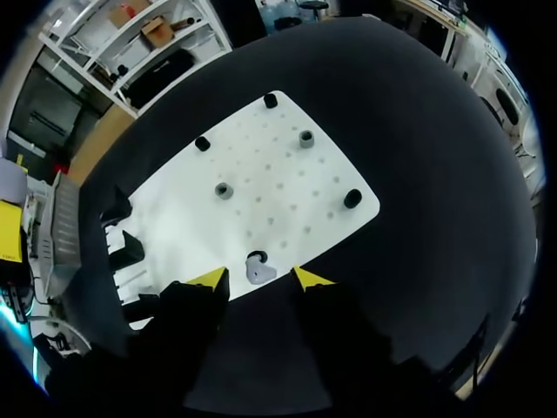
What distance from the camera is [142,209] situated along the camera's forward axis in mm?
178

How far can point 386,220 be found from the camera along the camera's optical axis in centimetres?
12.1

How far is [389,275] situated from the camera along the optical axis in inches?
4.32

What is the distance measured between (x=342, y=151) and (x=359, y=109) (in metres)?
0.059

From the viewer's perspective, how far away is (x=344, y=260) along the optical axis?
0.122m

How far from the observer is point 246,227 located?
0.142m

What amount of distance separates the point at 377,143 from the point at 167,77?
189.1cm

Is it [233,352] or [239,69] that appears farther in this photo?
[239,69]

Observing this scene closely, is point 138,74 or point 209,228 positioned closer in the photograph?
point 209,228

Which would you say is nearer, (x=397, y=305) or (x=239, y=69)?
(x=397, y=305)

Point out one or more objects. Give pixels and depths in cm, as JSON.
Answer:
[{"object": "small grey earbud", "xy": [258, 271], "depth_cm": 9.9}]

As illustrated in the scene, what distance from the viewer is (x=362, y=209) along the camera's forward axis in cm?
12.4

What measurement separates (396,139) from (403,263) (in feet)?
0.363

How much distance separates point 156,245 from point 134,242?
0.078 feet

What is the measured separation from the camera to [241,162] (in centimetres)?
15.9

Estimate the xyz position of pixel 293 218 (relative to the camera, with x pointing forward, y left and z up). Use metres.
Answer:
(0.135, -0.020, -0.011)

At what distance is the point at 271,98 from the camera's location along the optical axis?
15.8 centimetres

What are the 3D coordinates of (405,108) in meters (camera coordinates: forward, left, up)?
(0.139, -0.151, 0.105)
